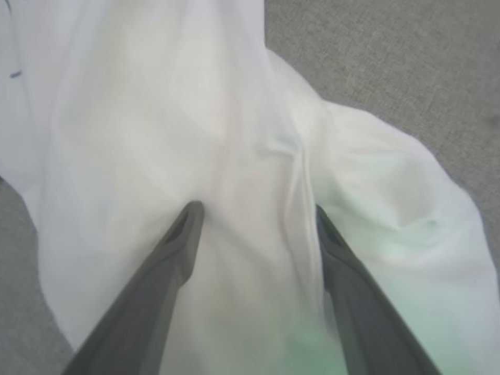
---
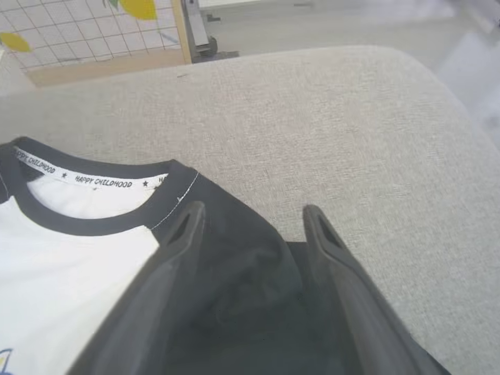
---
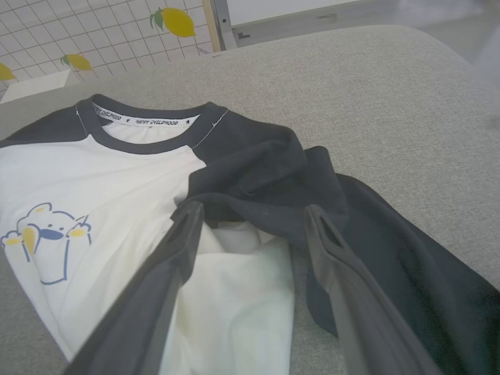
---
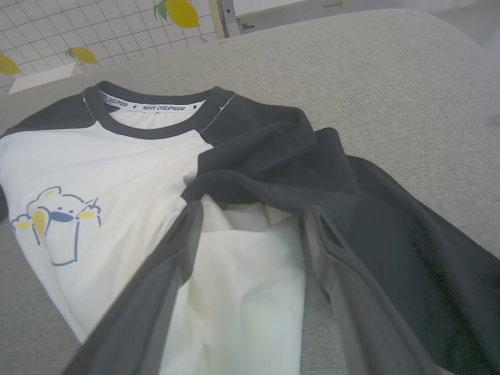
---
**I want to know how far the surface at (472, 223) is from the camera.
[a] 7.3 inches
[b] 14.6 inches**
a

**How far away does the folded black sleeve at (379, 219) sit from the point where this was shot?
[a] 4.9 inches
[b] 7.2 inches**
b

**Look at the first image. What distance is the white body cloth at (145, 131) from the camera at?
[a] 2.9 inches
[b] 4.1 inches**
b

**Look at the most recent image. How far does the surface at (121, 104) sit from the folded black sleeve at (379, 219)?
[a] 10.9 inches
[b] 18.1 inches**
a

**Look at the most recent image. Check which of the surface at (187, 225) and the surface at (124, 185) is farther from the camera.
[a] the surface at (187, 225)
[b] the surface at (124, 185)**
b

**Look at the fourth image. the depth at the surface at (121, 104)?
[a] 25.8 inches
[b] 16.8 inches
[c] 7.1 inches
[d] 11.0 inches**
d

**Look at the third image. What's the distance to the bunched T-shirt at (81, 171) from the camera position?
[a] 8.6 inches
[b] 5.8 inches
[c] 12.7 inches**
a

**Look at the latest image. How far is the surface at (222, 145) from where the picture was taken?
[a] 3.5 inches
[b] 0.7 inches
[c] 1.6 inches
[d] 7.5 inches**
d

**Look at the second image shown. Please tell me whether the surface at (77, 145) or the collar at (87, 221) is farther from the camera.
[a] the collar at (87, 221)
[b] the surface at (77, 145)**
b

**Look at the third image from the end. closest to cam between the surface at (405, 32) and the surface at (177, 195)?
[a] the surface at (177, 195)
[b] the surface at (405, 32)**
a

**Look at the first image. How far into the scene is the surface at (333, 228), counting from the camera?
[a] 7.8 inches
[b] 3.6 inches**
b

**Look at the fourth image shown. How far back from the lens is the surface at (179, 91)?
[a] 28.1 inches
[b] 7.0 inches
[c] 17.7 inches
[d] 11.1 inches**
d

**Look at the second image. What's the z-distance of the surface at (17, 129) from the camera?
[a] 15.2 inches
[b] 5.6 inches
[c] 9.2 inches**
c

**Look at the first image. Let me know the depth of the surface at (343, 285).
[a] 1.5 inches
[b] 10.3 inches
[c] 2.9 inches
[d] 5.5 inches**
c

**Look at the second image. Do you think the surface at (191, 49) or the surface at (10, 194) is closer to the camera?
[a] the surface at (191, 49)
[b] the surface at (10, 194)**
b

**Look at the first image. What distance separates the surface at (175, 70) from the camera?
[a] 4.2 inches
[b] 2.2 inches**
a

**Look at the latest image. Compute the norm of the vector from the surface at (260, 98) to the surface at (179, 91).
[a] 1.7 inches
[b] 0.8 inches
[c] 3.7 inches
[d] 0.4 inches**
c

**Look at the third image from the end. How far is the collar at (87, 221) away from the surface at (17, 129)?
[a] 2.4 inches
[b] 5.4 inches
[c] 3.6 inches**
b

